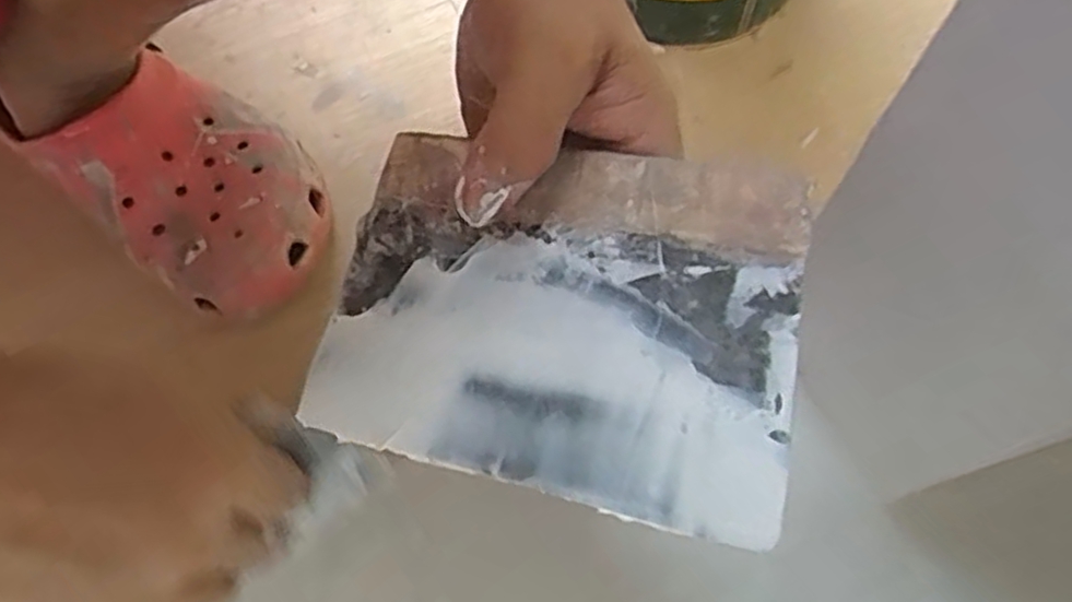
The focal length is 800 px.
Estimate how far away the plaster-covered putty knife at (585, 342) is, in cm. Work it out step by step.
Opposite edges: (345, 272), (797, 374)
Actual span across the view ≈ 13.3 cm
Span in the image = √((797 - 345)² + (374 - 272)²) = 463 px
Distance = focal length · actual span / span in the image = 800 · 13.3 / 463 = 23.0 cm
